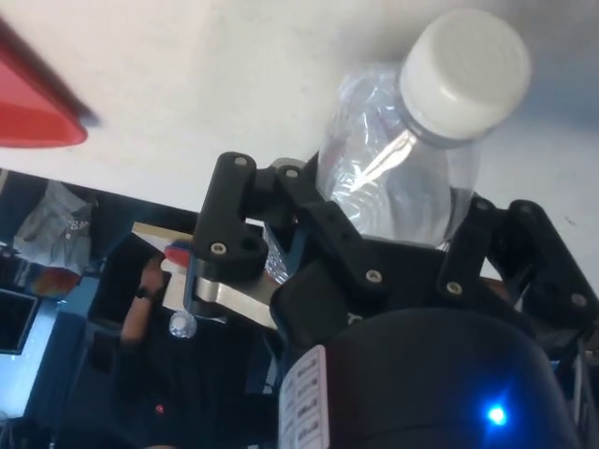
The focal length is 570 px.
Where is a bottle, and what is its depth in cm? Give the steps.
Pixel: (183, 325)
Endpoints: (169, 324), (196, 324)
Size in pixels = 196 - 169 = 27 px
True size ~ 7.1 cm
Distance = focal length * true size / size in pixels = 570 * 7.1 / 27 = 149.9 cm
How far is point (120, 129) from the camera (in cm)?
42.8
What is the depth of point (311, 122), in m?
0.33
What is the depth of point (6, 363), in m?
4.15
